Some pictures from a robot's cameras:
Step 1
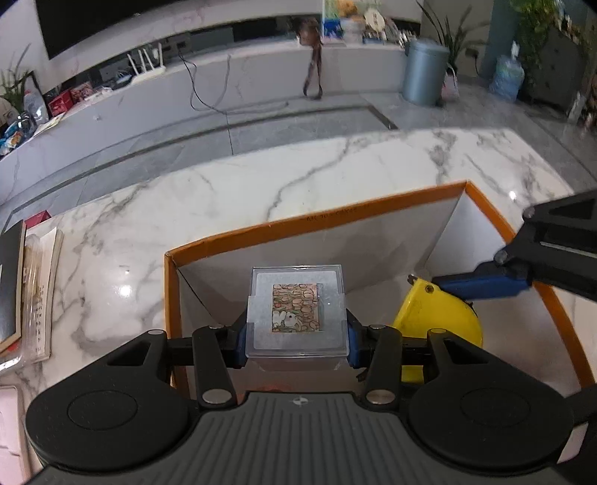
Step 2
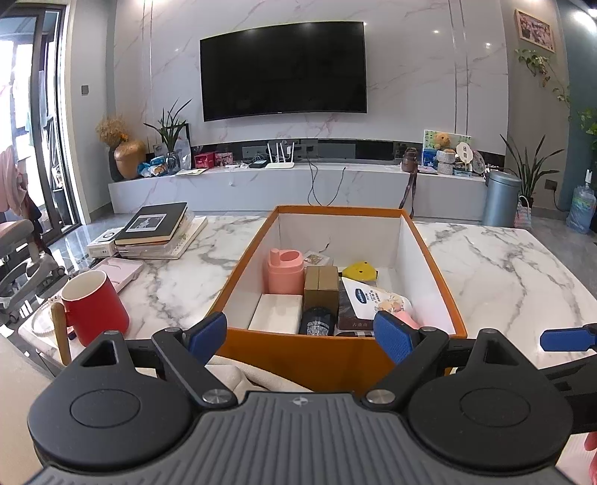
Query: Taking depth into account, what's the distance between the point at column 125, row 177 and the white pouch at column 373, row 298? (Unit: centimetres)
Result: 251.3
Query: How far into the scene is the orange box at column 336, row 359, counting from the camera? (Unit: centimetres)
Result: 19.9
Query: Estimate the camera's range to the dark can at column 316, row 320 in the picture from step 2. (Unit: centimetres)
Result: 33.1
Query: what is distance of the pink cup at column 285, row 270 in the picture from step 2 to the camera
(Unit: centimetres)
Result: 37.1
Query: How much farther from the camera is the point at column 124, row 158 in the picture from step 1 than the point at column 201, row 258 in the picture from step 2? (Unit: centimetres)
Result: 62.2
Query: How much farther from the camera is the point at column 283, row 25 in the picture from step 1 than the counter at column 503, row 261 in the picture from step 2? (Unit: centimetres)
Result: 79.7
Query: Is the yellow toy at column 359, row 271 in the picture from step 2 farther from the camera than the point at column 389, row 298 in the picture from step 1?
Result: Yes.
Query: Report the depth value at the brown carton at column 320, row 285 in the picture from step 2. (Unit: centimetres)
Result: 34.8
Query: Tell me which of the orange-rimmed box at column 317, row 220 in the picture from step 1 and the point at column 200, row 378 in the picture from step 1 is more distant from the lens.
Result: orange-rimmed box at column 317, row 220 in the picture from step 1
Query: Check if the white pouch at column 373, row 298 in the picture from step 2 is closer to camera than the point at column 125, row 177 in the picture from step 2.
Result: Yes.
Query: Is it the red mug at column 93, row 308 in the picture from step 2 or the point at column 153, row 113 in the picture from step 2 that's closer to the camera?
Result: red mug at column 93, row 308 in the picture from step 2
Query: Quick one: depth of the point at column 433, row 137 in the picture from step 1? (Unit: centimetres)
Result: 42.8
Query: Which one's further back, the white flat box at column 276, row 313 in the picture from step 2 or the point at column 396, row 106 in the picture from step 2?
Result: point at column 396, row 106 in the picture from step 2
